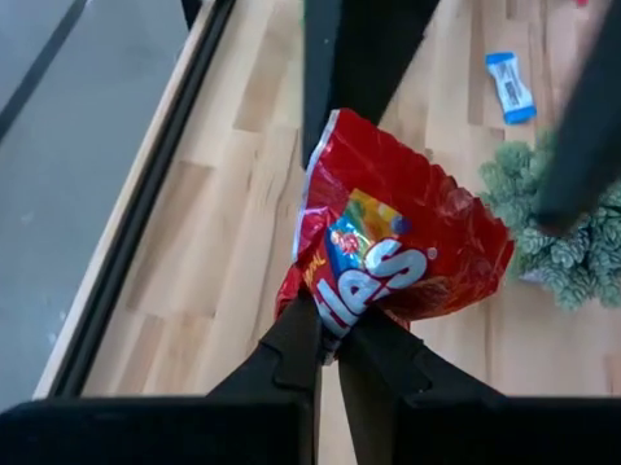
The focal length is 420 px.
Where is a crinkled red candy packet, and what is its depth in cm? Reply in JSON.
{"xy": [405, 245], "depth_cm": 7.9}
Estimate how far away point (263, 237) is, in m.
0.427
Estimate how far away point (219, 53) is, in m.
0.532
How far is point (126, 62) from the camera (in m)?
1.685
